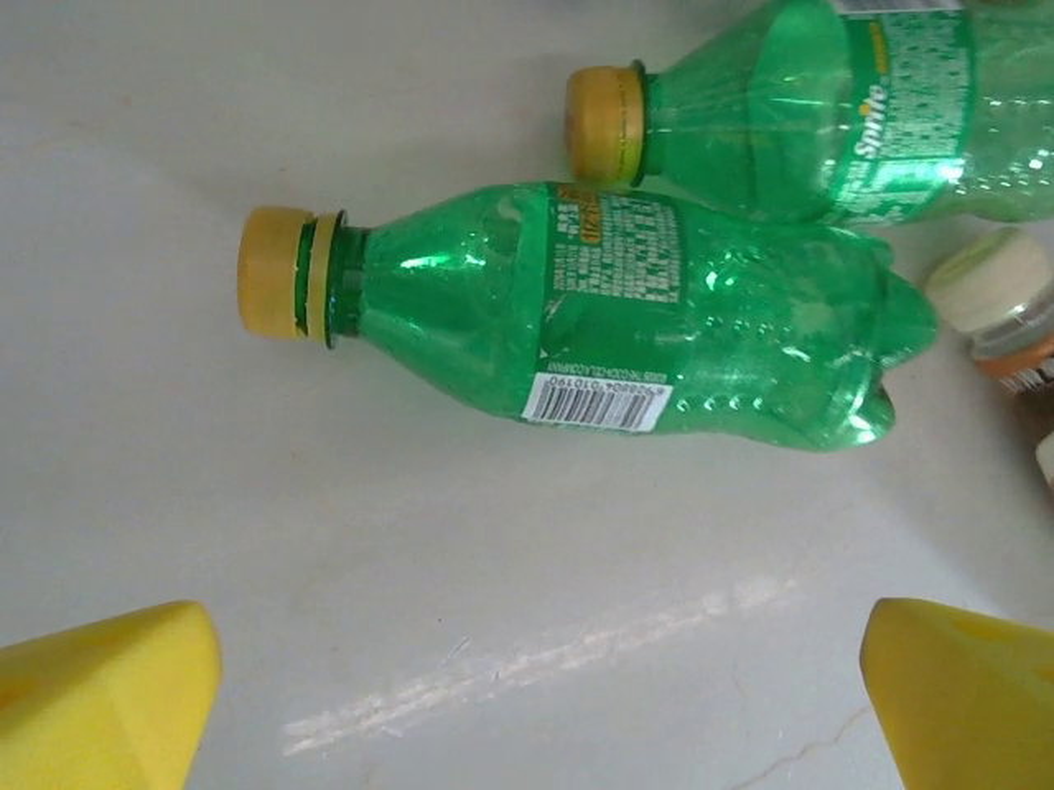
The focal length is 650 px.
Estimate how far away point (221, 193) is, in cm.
17.4
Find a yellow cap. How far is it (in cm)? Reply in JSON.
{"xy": [605, 94], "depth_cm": 16.5}
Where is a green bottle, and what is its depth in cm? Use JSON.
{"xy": [547, 303], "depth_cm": 13.2}
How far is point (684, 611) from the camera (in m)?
0.199
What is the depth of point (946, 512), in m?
0.219
